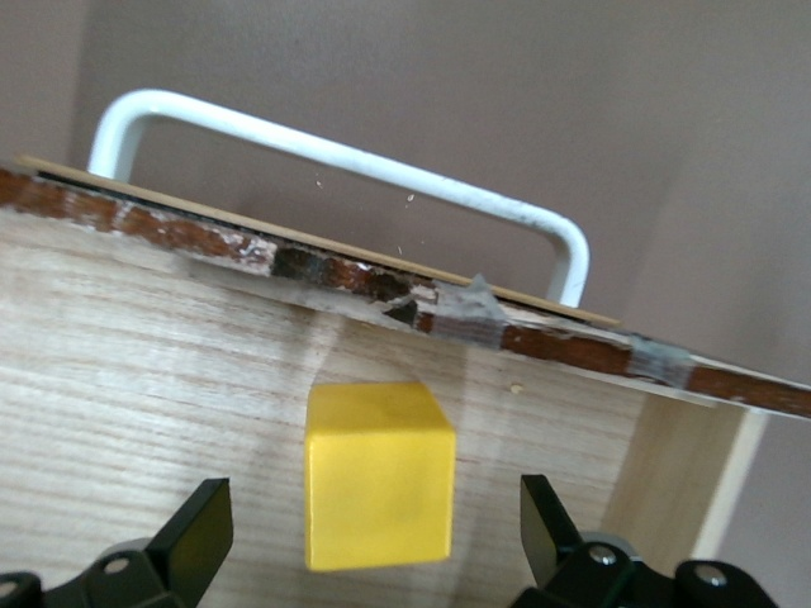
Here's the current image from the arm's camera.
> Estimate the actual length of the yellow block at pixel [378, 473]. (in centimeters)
6.5 cm
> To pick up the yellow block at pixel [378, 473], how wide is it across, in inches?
1.8 in
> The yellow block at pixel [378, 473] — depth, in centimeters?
14.8 cm
